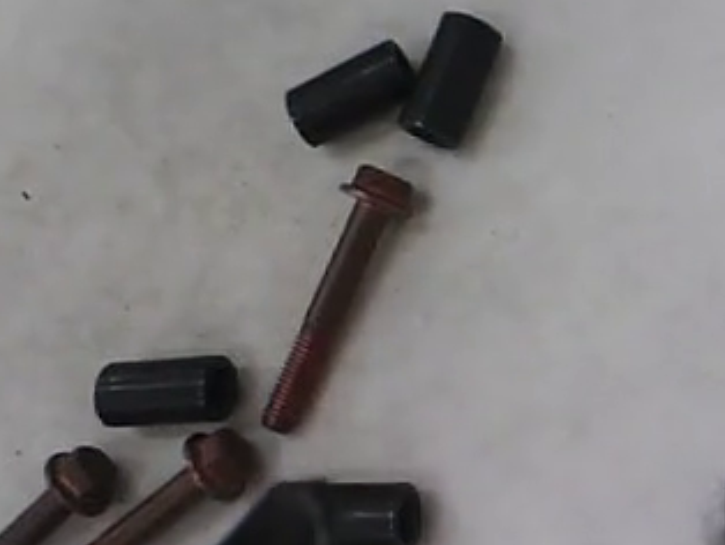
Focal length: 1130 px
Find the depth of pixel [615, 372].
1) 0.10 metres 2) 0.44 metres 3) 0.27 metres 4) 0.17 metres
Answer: 3
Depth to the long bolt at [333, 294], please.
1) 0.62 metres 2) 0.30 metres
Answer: 2
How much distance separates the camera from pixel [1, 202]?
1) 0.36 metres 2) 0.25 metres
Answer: 1
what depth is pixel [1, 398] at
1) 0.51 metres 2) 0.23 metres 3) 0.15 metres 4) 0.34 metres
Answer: 4
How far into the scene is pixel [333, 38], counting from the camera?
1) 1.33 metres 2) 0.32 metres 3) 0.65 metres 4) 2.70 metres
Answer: 2
